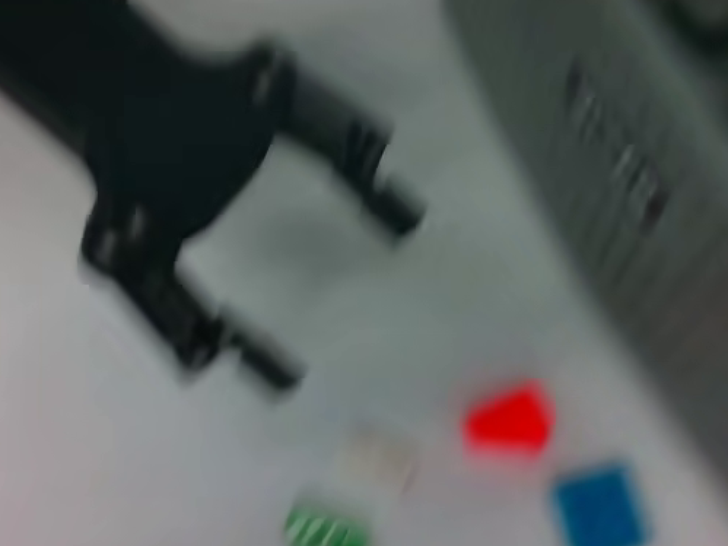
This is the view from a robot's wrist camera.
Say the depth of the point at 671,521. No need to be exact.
34 centimetres
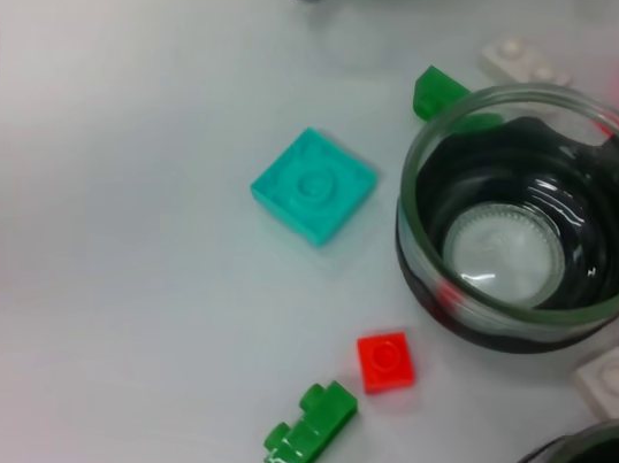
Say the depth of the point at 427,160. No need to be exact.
21 centimetres
